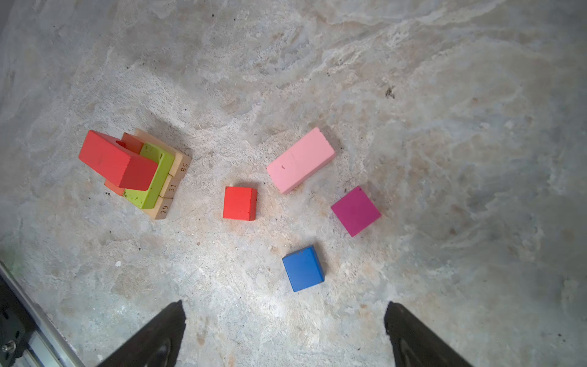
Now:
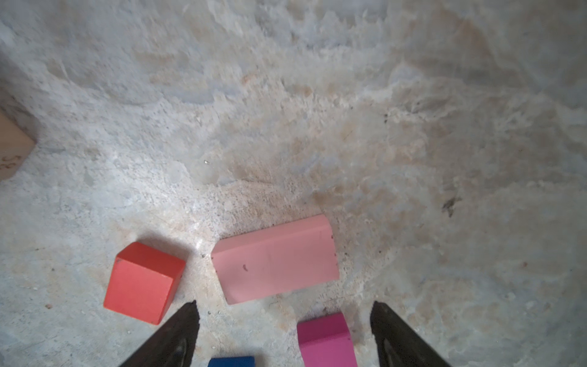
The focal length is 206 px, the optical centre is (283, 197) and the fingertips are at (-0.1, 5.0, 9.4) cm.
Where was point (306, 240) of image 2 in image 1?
[308, 140]
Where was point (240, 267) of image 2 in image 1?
[280, 167]
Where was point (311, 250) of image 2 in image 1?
[313, 143]
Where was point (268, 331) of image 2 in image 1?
[315, 221]
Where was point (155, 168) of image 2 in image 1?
[235, 148]
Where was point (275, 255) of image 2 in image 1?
[295, 153]
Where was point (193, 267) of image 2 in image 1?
[261, 191]
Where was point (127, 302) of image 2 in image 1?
[233, 211]
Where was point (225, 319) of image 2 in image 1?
[286, 220]
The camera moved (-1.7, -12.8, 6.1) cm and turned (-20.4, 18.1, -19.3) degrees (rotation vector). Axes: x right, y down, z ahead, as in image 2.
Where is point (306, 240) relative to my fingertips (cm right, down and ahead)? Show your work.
Same point in image 1: (308, 140)
Lens distortion: small
Without the rotation = (308, 140) rotated by (20.4, -18.1, 19.3) degrees = (276, 52)
Disparity in y = 52 − 240 = -188 px
Pixels from centre = 52 − 197 = -145 px
Depth = (focal length × move down − pixels from centre × move ahead) / disparity = (206 × (-12.8) − (-145) × 6.1) / (-188) = (-2636.8 − (-884.5)) / (-188) = -1752.3 / (-188) = 9.3 cm
Right of the camera ≈ 1.1 cm
Down from the camera ≈ 1.8 cm
Offset = (right, down, depth) − fingertips = (1.1, 1.8, 9.3) − (-0.1, 5.0, 9.4) = (1.2, -3.2, -0.1) cm
Between the fingers? no
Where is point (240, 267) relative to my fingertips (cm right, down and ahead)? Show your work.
Same point in image 1: (280, 167)
Lens distortion: small
Without the rotation = (280, 167) rotated by (20.4, -18.1, 19.3) degrees = (234, 70)
Disparity in y = 70 − 267 = -197 px
Pixels from centre = 70 − 197 = -127 px
Depth = (focal length × move down − pixels from centre × move ahead) / disparity = (206 × (-12.8) − (-127) × 6.1) / (-197) = (-2636.8 − (-774.7)) / (-197) = -1862.1 / (-197) = 9.5 cm
Right of the camera ≈ -1.9 cm
Down from the camera ≈ 3.0 cm
Offset = (right, down, depth) − fingertips = (-1.9, 3.0, 9.5) − (-0.1, 5.0, 9.4) = (-1.8, -2.0, 0.1) cm
Between the fingers? no
